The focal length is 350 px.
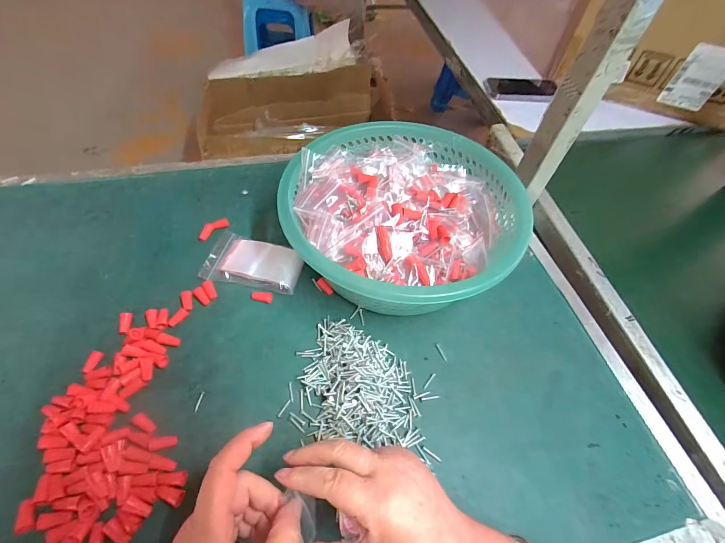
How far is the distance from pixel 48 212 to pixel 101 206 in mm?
66

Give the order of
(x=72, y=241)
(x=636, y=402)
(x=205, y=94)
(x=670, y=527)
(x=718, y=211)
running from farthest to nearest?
1. (x=205, y=94)
2. (x=718, y=211)
3. (x=72, y=241)
4. (x=636, y=402)
5. (x=670, y=527)

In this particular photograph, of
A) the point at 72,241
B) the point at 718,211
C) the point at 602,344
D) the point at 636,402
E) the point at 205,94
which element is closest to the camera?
the point at 636,402

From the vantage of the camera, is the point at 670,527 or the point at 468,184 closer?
the point at 670,527

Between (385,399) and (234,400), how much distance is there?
5.93 inches

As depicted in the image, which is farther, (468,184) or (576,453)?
(468,184)

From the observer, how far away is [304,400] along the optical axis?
35.0 cm

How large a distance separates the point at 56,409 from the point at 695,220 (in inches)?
37.40

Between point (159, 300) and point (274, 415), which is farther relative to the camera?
point (159, 300)

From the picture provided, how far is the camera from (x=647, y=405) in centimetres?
36.6

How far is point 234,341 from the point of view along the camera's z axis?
38.2 cm

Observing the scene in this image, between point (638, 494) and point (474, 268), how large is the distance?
0.834 feet

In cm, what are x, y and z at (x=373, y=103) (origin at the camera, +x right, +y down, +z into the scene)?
(4.4, -70.5, 146.4)

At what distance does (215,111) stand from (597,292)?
1.334m

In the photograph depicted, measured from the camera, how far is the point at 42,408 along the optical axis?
1.081 ft

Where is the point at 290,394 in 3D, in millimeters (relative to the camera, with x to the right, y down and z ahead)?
(-73, 124, 351)

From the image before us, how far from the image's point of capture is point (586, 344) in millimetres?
409

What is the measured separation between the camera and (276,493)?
245mm

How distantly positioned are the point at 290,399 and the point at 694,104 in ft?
2.902

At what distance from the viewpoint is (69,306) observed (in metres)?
0.401

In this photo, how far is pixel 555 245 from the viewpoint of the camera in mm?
509

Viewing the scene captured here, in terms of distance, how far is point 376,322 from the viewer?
40.8 cm

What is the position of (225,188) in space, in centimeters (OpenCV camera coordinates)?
(-20.7, -12.6, 52.9)
